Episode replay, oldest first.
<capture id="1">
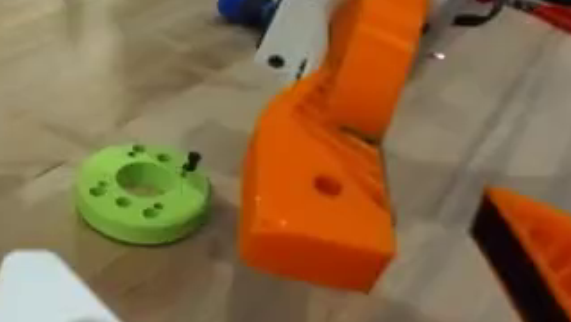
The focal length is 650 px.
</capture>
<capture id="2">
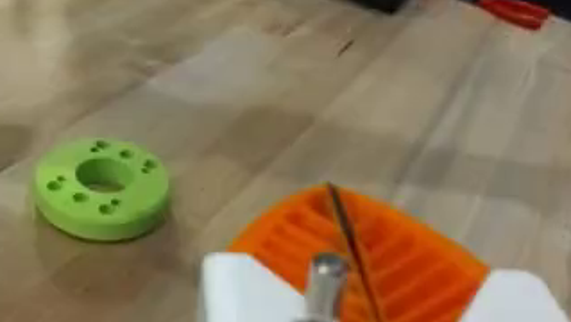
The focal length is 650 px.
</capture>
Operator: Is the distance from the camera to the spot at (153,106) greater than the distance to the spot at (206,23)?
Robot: No
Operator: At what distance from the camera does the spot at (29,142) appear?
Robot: The spot at (29,142) appears at a camera distance of 45.1 cm.
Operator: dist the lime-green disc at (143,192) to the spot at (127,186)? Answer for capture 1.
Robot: The vector from the lime-green disc at (143,192) to the spot at (127,186) has a length of 1.2 cm.
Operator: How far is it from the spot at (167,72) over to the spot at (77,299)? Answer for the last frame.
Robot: The actual distance between the spot at (167,72) and the spot at (77,299) is close to 28.4 cm.
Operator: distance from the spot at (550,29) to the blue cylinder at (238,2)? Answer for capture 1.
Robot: In the real scene, the spot at (550,29) and the blue cylinder at (238,2) are separated by 41.9 cm, point to point.
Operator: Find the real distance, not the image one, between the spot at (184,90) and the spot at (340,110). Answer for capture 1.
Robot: The 3D distance between the spot at (184,90) and the spot at (340,110) comes to 37.9 cm.
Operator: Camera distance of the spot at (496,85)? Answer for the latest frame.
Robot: In camera coordinates, the spot at (496,85) has a depth of 72.6 cm.
